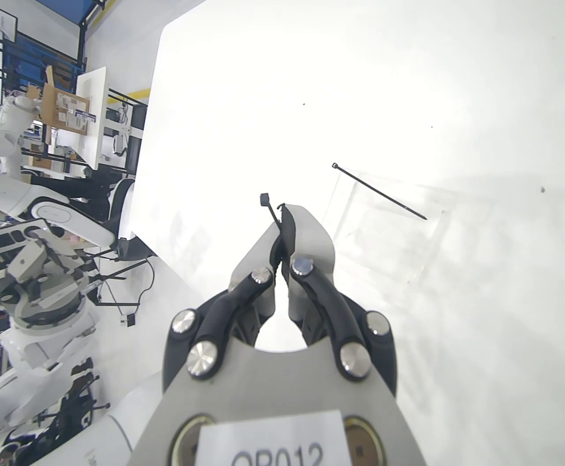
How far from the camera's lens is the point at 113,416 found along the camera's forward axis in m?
0.355

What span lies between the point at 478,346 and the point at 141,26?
350.9cm

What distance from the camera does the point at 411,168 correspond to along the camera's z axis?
19.4 centimetres

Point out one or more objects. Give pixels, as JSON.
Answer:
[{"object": "clear plastic box", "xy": [429, 242]}]

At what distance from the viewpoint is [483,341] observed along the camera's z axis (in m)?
0.159

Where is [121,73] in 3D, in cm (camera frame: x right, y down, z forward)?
(-212.4, -191.1, 252.2)

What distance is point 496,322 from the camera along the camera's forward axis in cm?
15.6

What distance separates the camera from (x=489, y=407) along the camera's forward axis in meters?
0.155

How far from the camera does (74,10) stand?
9.729ft

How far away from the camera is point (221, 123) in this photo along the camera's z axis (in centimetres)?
37.0

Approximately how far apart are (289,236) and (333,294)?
38 millimetres

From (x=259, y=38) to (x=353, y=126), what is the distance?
9.40 inches

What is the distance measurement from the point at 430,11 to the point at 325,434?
31.4 centimetres

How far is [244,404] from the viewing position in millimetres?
49

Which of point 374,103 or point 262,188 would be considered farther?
point 262,188

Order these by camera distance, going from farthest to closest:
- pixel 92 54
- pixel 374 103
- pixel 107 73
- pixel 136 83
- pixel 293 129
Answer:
pixel 92 54, pixel 136 83, pixel 107 73, pixel 293 129, pixel 374 103

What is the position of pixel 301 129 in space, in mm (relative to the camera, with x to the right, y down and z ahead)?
(21, -125, 269)

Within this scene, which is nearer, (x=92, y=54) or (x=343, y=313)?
(x=343, y=313)
